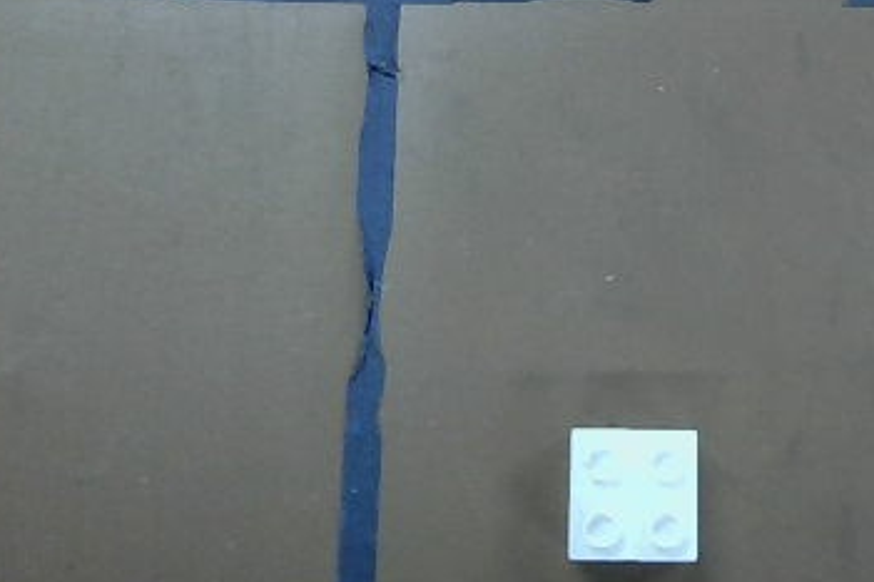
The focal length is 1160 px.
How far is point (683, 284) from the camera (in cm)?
31.6
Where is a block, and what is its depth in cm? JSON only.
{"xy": [633, 478], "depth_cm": 28.5}
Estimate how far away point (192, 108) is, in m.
0.32
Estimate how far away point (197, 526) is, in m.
0.30
